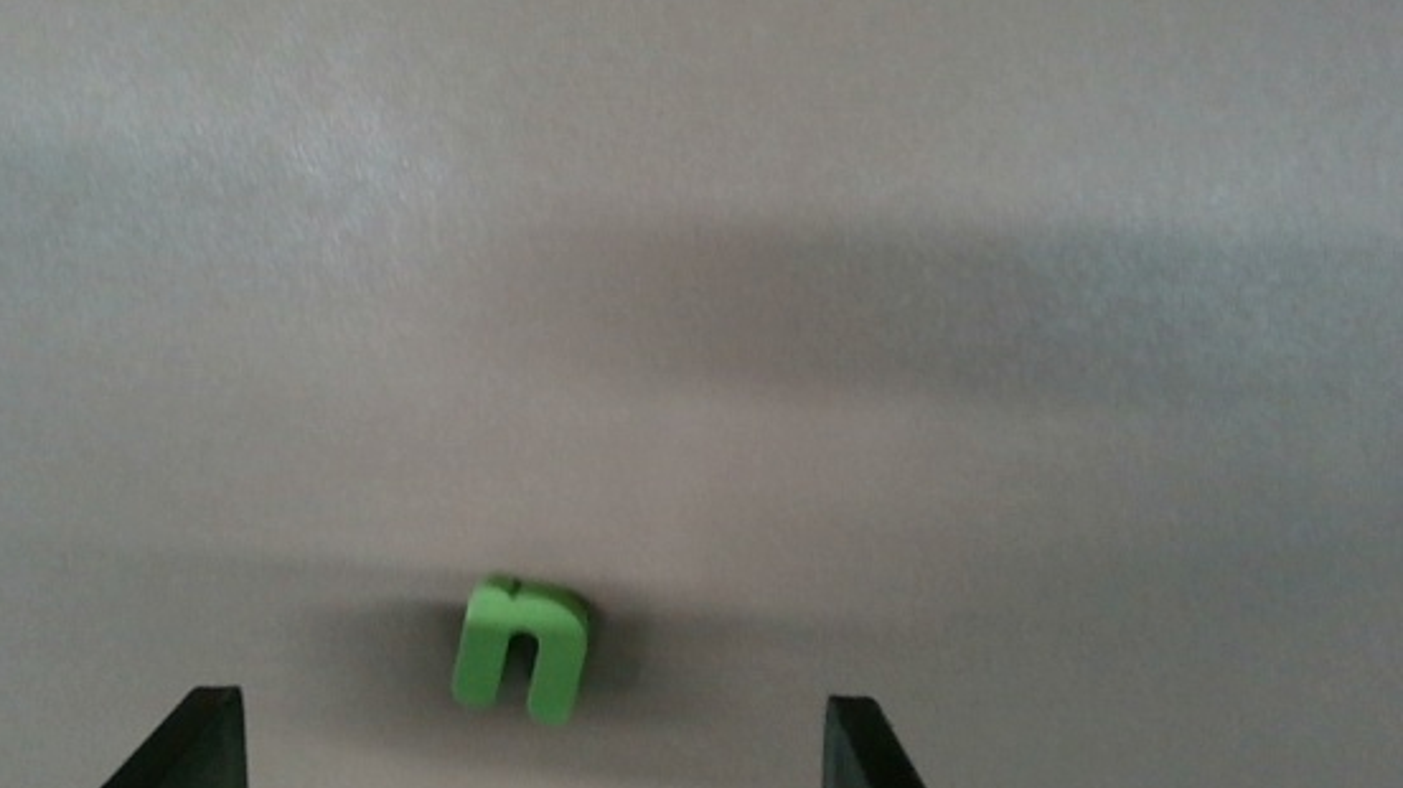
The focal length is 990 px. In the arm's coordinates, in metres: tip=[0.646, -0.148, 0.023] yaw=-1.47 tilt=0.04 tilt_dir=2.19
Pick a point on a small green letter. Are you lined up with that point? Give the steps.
Small green letter: pixel (507, 606)
Where the gripper would land: (546, 687)
Offset right in the image: about -0.007 m
Offset up in the image: about 0.016 m
Image right, in the arm's axes = (cos(yaw), sin(yaw)) = (cos(-1.47), sin(-1.47)) = (0.101, -0.995)
Image up, in the arm's axes = (-sin(yaw), cos(yaw)) = (0.995, 0.101)
Move = offset right * image right + offset up * image up = -0.007 * (0.101, -0.995) + 0.016 * (0.995, 0.101) = (0.015, 0.009) m
New position = tip + move = (0.646, -0.148) + (0.015, 0.009) = (0.661, -0.139) m
Length of the move = sqrt(0.015^2 + 0.009^2) = 0.017 m
Lined up (within 0.02 m)? 0.017 < 0.02, so yes
